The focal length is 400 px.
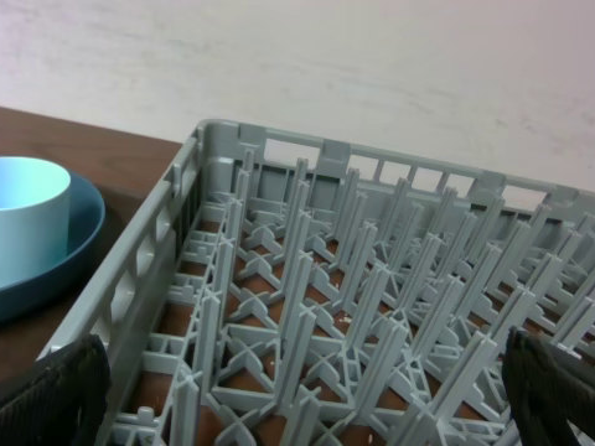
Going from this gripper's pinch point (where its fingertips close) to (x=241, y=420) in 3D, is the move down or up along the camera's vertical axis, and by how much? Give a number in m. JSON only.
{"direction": "down", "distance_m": 0.081}

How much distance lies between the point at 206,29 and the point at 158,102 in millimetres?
124

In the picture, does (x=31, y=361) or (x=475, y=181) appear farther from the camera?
(x=475, y=181)

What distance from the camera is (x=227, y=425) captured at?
0.773ft

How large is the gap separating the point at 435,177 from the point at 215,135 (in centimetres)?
31.8

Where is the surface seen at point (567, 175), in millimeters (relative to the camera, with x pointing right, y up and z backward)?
(406, 72, -602)

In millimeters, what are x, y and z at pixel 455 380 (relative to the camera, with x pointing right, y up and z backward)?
(97, -97, -247)

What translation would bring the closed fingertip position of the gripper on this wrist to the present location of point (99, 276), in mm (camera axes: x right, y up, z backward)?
(-97, 8, -102)

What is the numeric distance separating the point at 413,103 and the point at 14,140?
20.79 inches

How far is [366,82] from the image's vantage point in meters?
0.548

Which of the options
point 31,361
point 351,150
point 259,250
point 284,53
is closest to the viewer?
point 31,361

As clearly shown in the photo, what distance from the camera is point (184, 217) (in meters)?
0.364

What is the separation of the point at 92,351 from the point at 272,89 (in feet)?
1.687

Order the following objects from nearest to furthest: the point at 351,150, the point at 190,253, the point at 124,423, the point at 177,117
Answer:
1. the point at 124,423
2. the point at 190,253
3. the point at 351,150
4. the point at 177,117

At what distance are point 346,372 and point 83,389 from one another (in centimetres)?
22.5

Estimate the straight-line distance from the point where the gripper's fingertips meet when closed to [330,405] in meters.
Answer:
0.186

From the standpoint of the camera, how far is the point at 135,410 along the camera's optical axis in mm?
245

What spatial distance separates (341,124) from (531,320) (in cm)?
34.3

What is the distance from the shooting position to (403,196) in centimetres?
44.8

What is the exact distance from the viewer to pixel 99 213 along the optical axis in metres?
0.331

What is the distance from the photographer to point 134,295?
0.800ft

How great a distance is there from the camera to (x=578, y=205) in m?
0.479

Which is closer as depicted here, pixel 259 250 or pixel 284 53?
pixel 259 250

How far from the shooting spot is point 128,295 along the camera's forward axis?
0.238 metres

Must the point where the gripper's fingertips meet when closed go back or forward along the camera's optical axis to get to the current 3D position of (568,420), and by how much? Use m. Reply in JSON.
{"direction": "back", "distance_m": 0.028}

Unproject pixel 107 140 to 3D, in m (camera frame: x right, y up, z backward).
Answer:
(-0.267, 0.116, -0.560)

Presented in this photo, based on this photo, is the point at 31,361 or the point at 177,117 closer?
the point at 31,361
